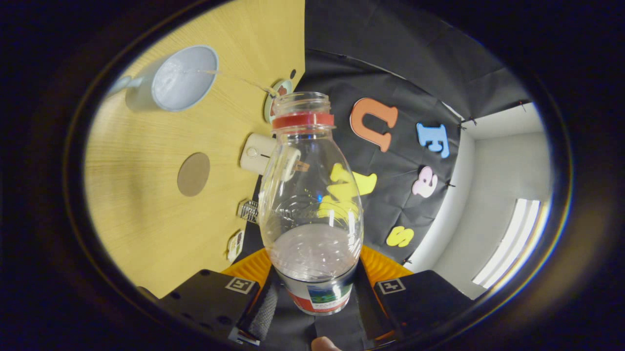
The depth of the round brown coaster at (194, 173) is 0.27 m.
Going straight from the round brown coaster at (194, 173) to the surface at (402, 122) covers 1.12 m.
The estimated distance from the surface at (200, 231) to the metal clip at (249, 210) is 0.25 m.
Relative to the camera, the metal clip at (249, 210) sits at a depth of 0.58 m.
Comparing how far the surface at (377, 212) and the surface at (328, 168) are from the camera, the nearer is the surface at (328, 168).
Measured from the camera, the surface at (266, 125) is 0.58 m away.
A straight line from the surface at (266, 125) to the surface at (377, 212) would be 0.85 m long.
The camera is separated from the surface at (402, 122) by 0.89 m.
